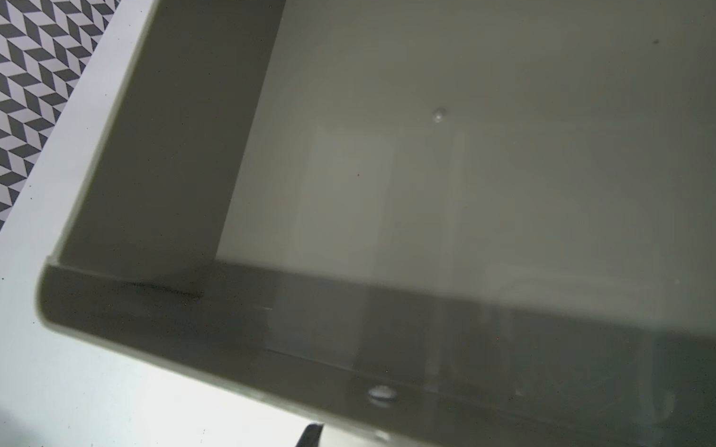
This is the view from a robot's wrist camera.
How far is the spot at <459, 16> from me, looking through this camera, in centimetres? Estimated at 13.1 centimetres.
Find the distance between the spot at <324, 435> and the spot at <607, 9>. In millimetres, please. About 155 millimetres apart.
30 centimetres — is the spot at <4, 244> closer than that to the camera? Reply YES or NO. NO
